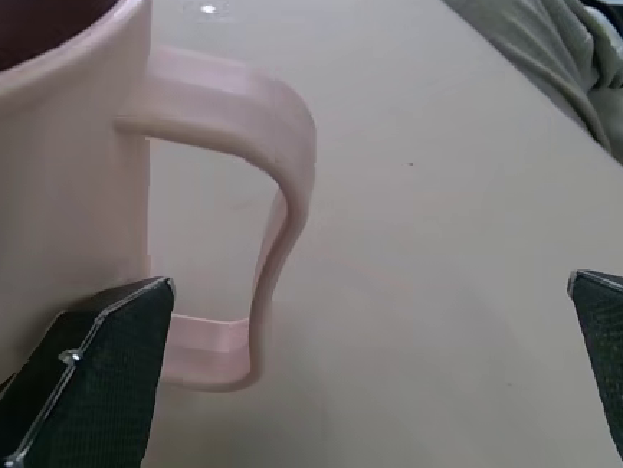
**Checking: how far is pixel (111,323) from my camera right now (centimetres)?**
approximately 7.5 cm

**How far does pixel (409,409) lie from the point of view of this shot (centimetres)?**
approximately 15.1 cm

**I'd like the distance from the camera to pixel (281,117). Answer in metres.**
approximately 0.092 m

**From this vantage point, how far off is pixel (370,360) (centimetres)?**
approximately 15.8 cm

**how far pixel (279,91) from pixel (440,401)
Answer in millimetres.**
approximately 99 mm

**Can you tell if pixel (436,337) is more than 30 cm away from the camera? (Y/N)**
N

